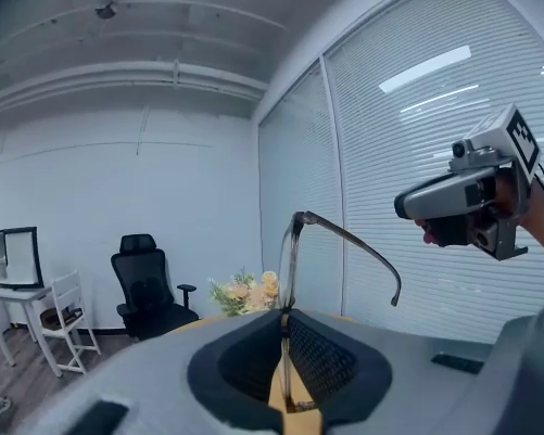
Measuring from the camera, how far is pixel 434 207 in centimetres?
10.5

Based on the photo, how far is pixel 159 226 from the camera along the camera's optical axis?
1.56 meters

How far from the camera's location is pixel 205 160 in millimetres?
1824

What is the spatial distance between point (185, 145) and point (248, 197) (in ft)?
3.17

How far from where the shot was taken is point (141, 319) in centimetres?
107.0

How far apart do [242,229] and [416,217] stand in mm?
1853

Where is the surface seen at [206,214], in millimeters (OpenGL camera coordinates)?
(-730, 42, -1781)

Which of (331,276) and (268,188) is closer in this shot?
(331,276)

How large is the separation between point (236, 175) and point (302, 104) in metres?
1.11

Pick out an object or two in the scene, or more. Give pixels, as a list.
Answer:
- glasses (289, 261)

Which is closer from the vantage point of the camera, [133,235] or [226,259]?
[133,235]

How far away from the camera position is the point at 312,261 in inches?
41.87

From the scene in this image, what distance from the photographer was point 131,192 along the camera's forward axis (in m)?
1.45

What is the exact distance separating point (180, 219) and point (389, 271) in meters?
1.86

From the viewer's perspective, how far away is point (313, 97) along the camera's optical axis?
103.1 centimetres

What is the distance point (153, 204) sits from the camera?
1551 millimetres

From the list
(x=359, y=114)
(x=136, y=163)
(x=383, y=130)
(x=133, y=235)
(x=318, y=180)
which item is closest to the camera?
(x=383, y=130)

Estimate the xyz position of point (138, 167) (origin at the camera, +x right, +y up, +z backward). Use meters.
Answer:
(-1.447, 0.560, -1.493)
